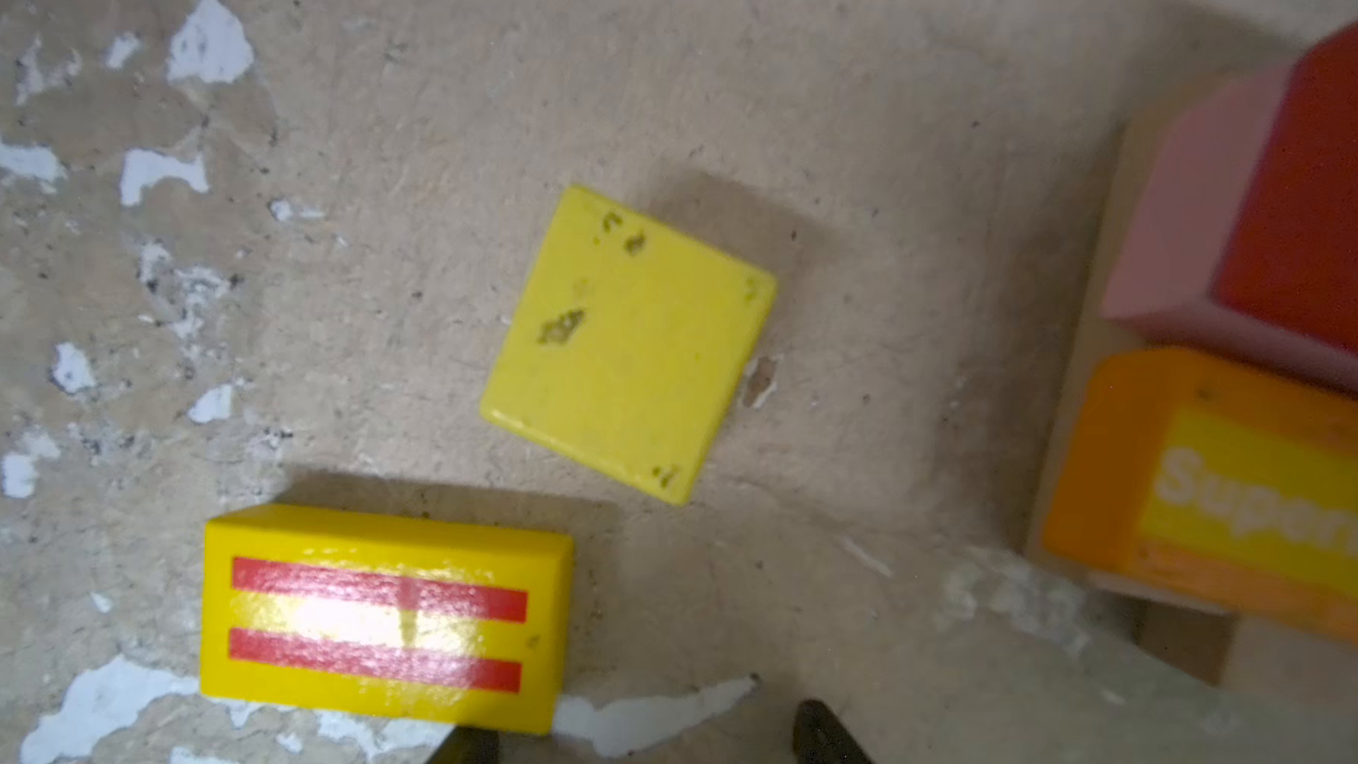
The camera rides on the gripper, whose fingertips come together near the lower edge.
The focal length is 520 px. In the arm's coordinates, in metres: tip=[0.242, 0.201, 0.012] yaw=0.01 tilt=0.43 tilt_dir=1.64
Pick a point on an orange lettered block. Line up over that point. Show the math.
Orange lettered block: pixel (1216, 487)
Going straight down, the gripper lands at: (638, 724)
Offset right in the picture ≈ 0.073 m
Offset up in the picture ≈ 0.046 m
Picture right, in the arm's axes = (cos(yaw), sin(yaw)) = (cos(0.01), sin(0.01)) = (1.000, 0.010)
Picture up, in the arm's axes = (-sin(yaw), cos(yaw)) = (-0.010, 1.000)
Move = offset right × picture right + offset up × picture up = 0.073 × (1.000, 0.010) + 0.046 × (-0.010, 1.000) = (0.073, 0.047) m
Goal = tip + move = (0.242, 0.201) + (0.073, 0.047) = (0.315, 0.248) m
Distance to move = √(0.073² + 0.047²) = 0.087 m
Lined up before moving (within 0.02 m)? 0.087 ≥ 0.02, so no
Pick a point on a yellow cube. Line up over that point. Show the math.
Yellow cube: pixel (642, 312)
Going straight down, the gripper lands at: (638, 724)
Offset right in the picture ≈ 0.003 m
Offset up in the picture ≈ 0.068 m
Picture right, in the arm's axes = (cos(yaw), sin(yaw)) = (cos(0.01), sin(0.01)) = (1.000, 0.010)
Picture up, in the arm's axes = (-sin(yaw), cos(yaw)) = (-0.010, 1.000)
Move = offset right × picture right + offset up × picture up = 0.003 × (1.000, 0.010) + 0.068 × (-0.010, 1.000) = (0.002, 0.068) m
Goal = tip + move = (0.242, 0.201) + (0.002, 0.068) = (0.244, 0.269) m
Distance to move = √(0.002² + 0.068²) = 0.068 m
Lined up before moving (within 0.02 m)? 0.068 ≥ 0.02, so no
